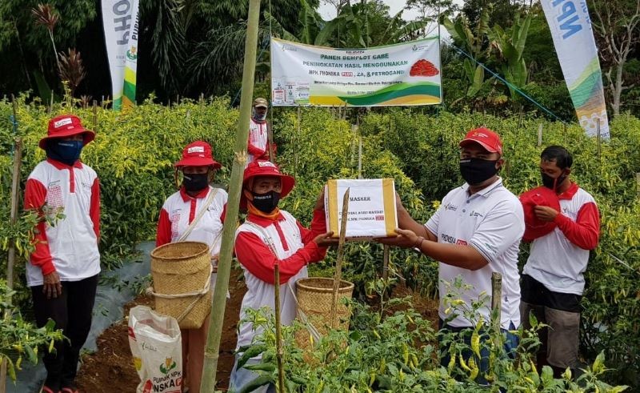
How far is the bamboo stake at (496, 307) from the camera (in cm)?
175.1
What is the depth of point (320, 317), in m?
2.555
